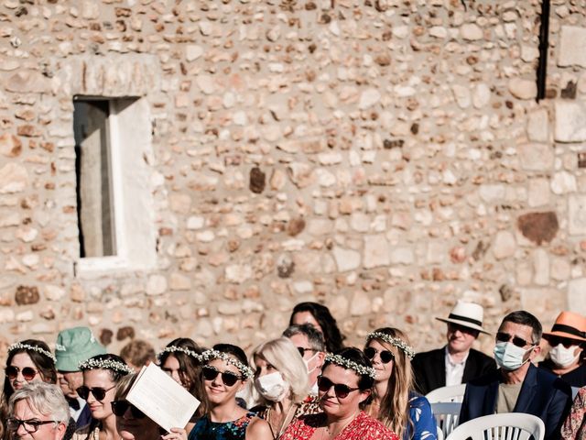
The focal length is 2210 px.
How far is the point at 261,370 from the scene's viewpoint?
37.0 ft

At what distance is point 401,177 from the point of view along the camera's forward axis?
19766mm

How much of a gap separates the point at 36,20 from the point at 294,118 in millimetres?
3001

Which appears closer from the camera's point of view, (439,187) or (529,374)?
(529,374)

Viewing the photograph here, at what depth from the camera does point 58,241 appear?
658 inches

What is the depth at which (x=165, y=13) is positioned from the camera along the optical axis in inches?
690

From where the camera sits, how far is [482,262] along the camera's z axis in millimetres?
20594

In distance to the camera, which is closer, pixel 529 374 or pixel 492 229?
pixel 529 374

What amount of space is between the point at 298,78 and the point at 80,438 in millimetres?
7891

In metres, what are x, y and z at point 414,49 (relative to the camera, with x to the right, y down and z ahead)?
(1.09, -1.53, 19.84)

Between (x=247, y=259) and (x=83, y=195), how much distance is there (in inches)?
58.9

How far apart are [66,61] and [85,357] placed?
345 cm

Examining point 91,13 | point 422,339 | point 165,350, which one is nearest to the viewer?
point 165,350

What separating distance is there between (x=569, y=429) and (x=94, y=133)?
7.46 m

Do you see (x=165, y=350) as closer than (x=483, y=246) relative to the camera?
Yes

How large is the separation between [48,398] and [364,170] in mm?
9321

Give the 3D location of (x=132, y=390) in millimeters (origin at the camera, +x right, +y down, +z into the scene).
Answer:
(-719, 764, 9914)

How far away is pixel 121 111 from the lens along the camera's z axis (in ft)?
58.3

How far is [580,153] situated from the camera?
21328mm

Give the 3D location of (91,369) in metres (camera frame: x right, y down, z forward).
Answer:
(-1.03, 0.76, 11.28)

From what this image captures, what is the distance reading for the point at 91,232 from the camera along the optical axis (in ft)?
58.6

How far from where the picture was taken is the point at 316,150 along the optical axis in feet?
62.0

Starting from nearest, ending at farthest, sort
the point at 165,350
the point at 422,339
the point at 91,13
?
1. the point at 165,350
2. the point at 91,13
3. the point at 422,339
